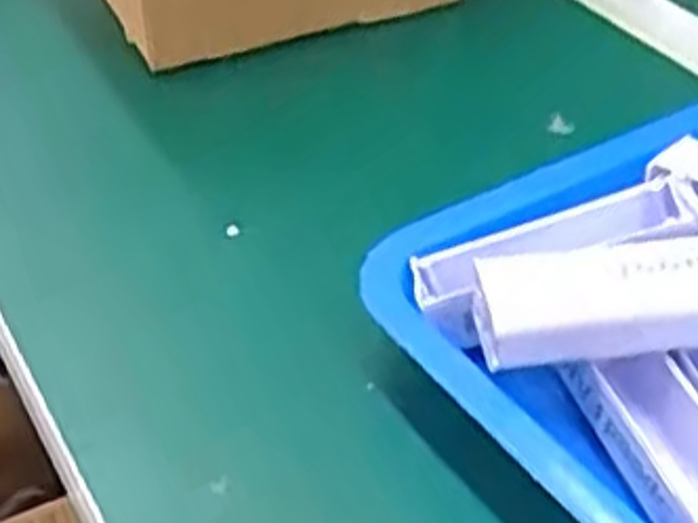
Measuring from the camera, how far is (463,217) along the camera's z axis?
0.46 meters

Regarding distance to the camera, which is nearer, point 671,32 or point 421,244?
point 421,244

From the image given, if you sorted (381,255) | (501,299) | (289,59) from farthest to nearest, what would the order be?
(289,59), (381,255), (501,299)

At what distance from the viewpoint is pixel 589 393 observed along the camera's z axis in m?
0.40

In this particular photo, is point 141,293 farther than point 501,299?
Yes

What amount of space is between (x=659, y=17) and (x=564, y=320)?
1.281 ft

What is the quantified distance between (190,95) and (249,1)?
61mm

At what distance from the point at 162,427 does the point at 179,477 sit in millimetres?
44

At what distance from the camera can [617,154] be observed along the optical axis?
49.1 centimetres

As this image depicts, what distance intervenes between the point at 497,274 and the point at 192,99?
1.021ft

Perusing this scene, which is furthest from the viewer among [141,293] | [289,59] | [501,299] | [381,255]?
[141,293]

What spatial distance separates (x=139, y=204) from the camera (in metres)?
0.90

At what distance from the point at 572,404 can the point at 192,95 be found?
0.32 meters

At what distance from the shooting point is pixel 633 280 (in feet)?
1.27

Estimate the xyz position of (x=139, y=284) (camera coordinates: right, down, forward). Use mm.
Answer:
(-165, 18, 959)

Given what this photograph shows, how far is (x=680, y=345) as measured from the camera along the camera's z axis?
39.1 cm

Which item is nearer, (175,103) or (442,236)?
(442,236)

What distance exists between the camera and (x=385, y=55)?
26.76 inches

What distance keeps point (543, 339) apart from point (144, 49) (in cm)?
35.7

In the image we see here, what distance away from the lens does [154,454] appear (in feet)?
3.18

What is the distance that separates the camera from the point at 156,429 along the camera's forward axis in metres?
0.97

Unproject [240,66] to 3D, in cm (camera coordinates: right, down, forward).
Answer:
(-5.8, -10.5, 65.3)

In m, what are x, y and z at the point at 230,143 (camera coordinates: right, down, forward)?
(-0.069, -0.068, 0.703)
